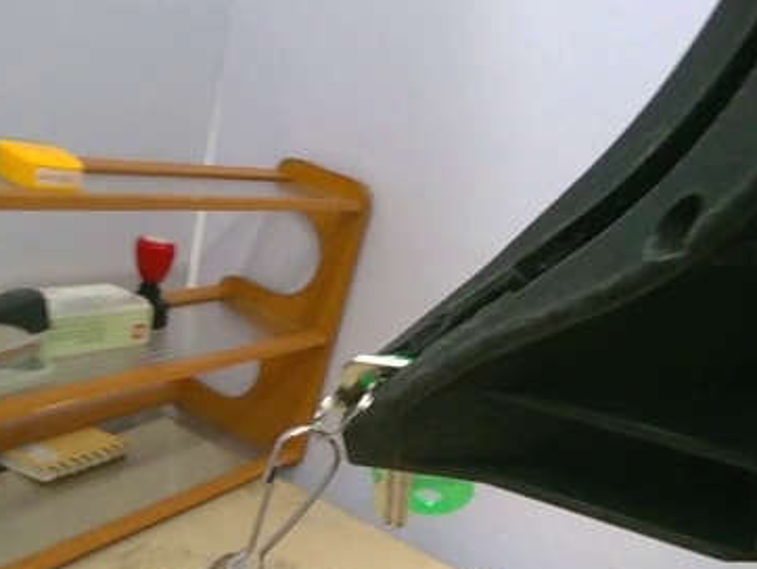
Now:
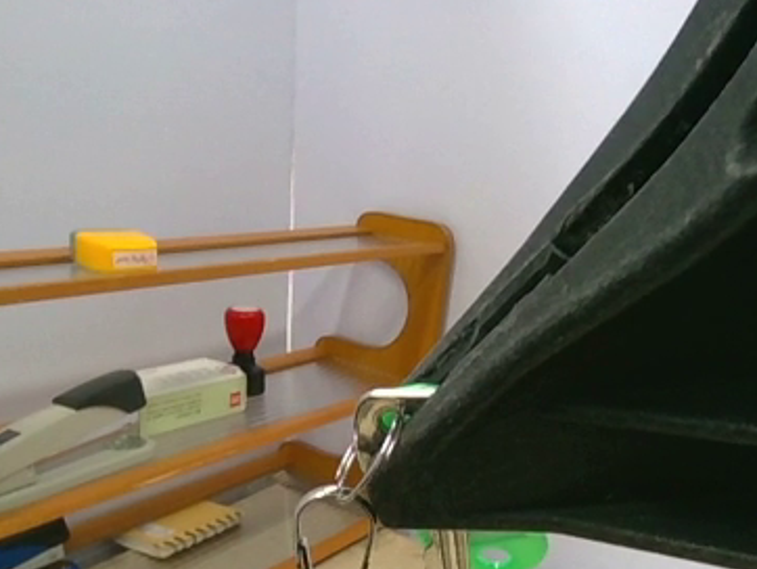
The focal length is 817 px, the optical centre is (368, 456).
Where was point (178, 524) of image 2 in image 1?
[63, 448]
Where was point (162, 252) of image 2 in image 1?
[83, 173]
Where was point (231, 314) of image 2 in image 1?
[142, 244]
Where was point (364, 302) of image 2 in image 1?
[275, 248]
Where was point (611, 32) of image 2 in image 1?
[549, 25]
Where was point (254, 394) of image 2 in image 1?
[156, 327]
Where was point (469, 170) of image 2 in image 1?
[396, 134]
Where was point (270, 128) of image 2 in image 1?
[199, 55]
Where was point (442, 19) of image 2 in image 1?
out of view
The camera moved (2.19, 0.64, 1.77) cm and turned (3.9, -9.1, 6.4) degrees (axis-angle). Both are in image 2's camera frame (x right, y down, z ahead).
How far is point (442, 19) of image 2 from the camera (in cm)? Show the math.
Same point in image 1: out of view, so can't triangulate
Depth ≈ 70.4 cm
